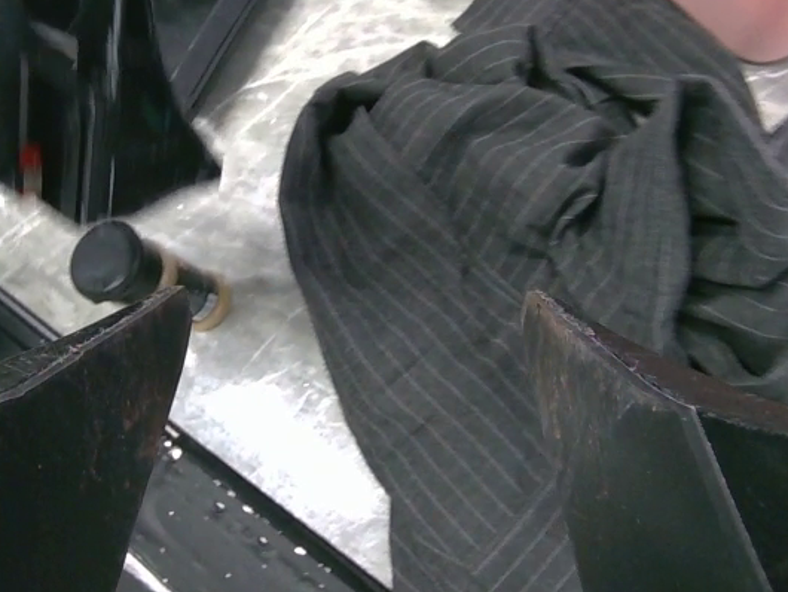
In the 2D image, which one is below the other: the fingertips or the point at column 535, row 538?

The point at column 535, row 538

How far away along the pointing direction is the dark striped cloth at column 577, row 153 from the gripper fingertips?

14.3 cm

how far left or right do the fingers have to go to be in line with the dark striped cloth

Right: 10.9 cm

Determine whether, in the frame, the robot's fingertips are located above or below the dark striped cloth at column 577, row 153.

Below

